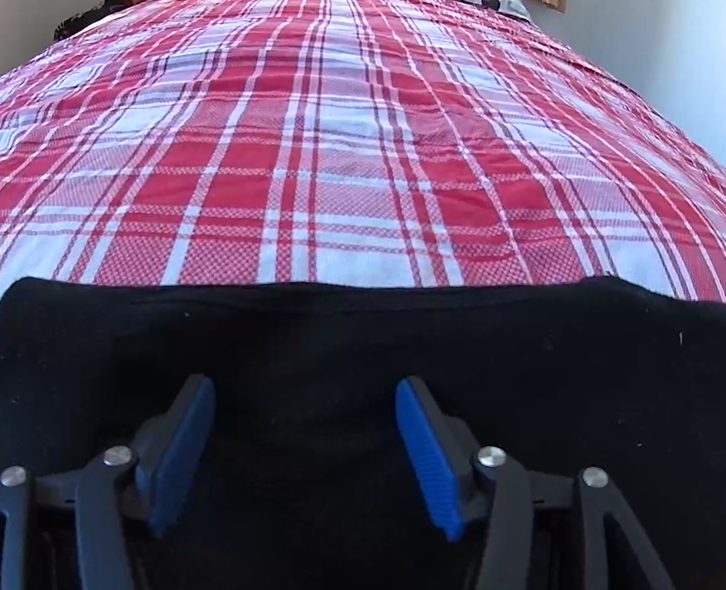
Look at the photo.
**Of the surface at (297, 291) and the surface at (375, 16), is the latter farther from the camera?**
Yes

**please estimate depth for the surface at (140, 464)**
2.4 inches

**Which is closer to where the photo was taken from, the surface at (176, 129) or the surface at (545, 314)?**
The surface at (545, 314)

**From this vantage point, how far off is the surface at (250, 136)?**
8.8 inches

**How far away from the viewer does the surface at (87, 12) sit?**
34.6 inches

